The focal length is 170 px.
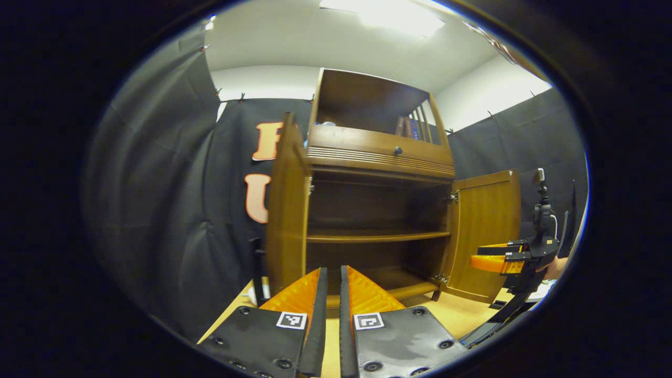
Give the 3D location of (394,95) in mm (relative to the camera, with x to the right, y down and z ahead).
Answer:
(312, -573, 708)

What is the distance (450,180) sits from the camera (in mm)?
518

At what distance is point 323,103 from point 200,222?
99.4cm

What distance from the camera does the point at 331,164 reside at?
46.0cm

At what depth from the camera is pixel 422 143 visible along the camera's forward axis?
20.66 inches

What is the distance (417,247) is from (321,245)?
48.2cm

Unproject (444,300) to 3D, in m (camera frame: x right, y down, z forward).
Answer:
(0.466, 0.527, 0.451)

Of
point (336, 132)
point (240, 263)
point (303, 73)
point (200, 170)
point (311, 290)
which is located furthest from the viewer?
point (303, 73)

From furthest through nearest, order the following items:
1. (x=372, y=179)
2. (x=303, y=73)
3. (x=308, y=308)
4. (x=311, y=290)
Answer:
(x=303, y=73) → (x=372, y=179) → (x=311, y=290) → (x=308, y=308)

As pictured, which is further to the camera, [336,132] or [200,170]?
[200,170]

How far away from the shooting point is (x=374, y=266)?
2.680ft

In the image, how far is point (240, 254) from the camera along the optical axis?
2.807 ft

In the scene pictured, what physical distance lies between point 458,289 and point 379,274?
43.1 centimetres

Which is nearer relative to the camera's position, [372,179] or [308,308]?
[308,308]

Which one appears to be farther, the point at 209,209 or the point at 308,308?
the point at 209,209

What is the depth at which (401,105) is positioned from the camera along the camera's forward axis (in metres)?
0.78

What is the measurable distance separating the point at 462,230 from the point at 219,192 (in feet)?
3.88

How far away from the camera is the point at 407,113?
2.762 ft

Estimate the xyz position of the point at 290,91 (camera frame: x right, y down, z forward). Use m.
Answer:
(-0.338, -0.864, 1.031)

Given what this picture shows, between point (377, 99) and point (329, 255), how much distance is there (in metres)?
0.96

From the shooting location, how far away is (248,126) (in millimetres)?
907

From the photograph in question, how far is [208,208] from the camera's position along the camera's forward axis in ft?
2.37

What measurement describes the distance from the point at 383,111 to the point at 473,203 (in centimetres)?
75.2
